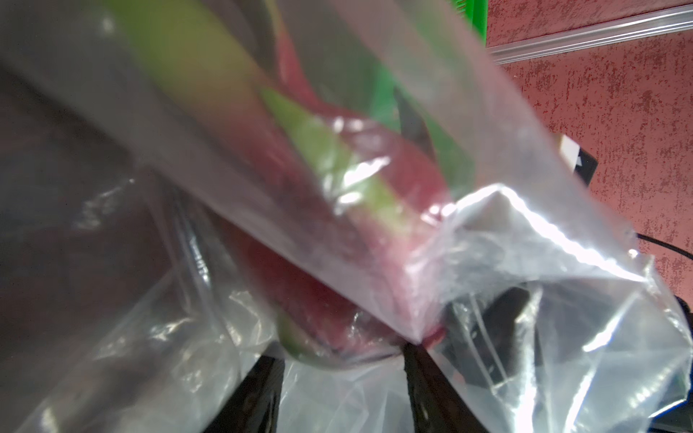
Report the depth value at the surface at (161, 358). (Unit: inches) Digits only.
3.3
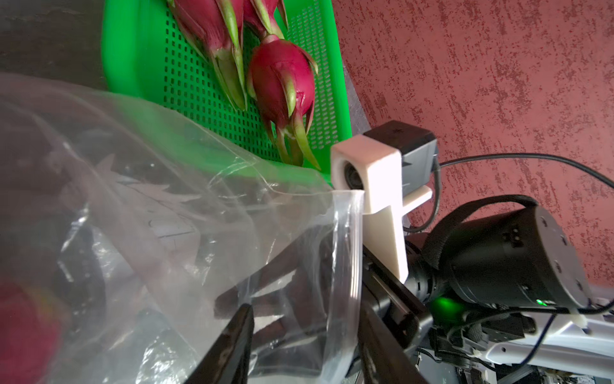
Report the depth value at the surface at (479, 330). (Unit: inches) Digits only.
7.6
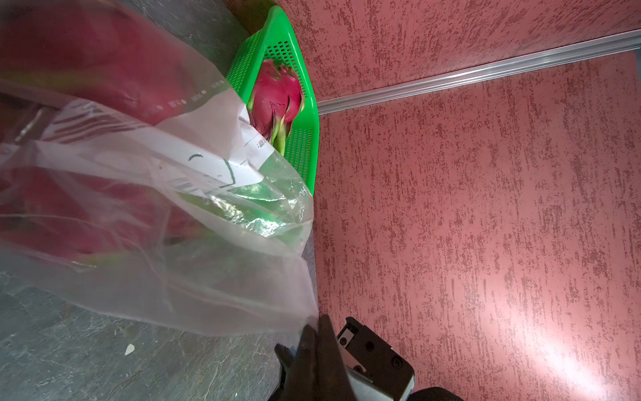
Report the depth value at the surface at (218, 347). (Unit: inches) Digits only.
13.2
